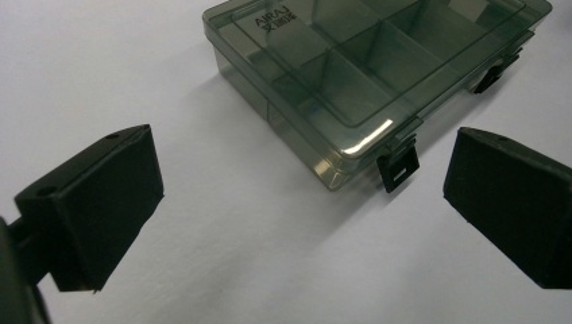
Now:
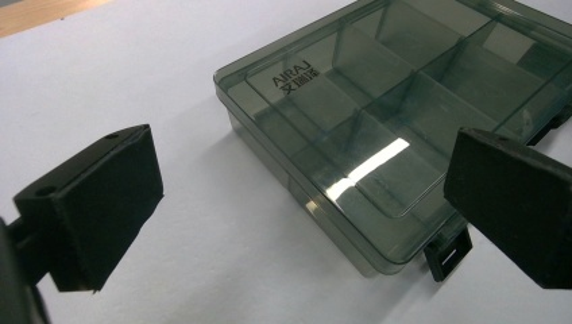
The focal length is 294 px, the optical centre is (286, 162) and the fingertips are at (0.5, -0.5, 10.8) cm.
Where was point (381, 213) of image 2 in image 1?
[342, 125]
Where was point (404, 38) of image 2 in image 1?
out of view
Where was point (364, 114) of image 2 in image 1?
[334, 52]
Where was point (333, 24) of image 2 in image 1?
out of view
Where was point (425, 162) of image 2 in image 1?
[379, 89]
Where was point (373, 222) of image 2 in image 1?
[334, 129]
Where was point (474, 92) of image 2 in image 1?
[427, 37]
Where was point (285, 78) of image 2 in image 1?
[266, 20]
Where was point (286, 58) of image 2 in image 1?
[269, 5]
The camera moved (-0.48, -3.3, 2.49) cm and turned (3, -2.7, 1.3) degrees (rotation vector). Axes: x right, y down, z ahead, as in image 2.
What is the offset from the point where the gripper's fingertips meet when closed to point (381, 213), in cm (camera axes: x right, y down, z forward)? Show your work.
Match in image 1: (342, 125)
Lens distortion: small
With the camera's turn undone = (342, 125) rotated by (-3, 2.7, -1.3) degrees = (355, 139)
Shift in y = 139 − 213 = -74 px
Pixels from centre = 139 − 162 = -23 px
Depth = (focal length × move down − pixels from centre × move ahead) / shift = (294 × (-3.3) − (-23) × 2.49) / (-74) = (-970.2 − (-57.27)) / (-74) = -912.93 / (-74) = 12.3 cm
Right of the camera = (x − centre x) × depth / focal length = (381 − 286) × 12.3 / 294 = 4.0 cm
Down from the camera = (y − centre y) × depth / focal length = (213 − 162) × 12.3 / 294 = 2.1 cm
Offset = (right, down, depth) − fingertips = (4.0, 2.1, 12.3) − (0.5, -0.5, 10.8) = (3.5, 2.6, 1.5) cm
Between the fingers? no
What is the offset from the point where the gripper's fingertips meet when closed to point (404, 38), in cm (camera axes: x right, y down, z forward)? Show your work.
Match in image 1: out of view, so can't triangulate
Estimated depth ≈ 22.3 cm
Right of the camera = (x − centre x) × depth / focal length = (404 − 286) × 22.3 / 294 = 9.0 cm
Down from the camera = (y − centre y) × depth / focal length = (38 − 162) × 22.3 / 294 = -9.4 cm
Offset = (right, down, depth) − fingertips = (9.0, -9.4, 22.3) − (0.5, -0.5, 10.8) = (8.5, -8.9, 11.5) cm
Between the fingers? no
